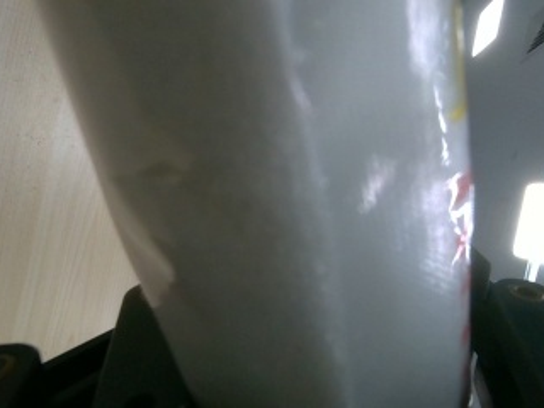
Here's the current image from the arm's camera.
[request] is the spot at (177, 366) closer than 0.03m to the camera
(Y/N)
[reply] N
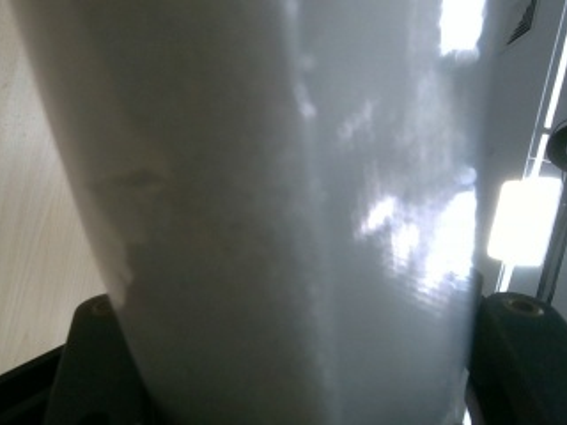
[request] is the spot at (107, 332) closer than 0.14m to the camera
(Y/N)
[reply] Y
